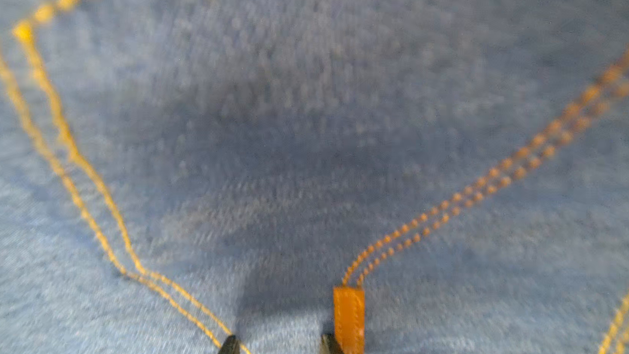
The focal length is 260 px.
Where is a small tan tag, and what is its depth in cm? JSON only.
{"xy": [349, 320], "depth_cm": 9.2}
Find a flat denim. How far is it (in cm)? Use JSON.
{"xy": [285, 139], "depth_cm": 7.0}
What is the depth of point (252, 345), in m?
0.10
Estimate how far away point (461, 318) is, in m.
0.09
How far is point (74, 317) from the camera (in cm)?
9.8
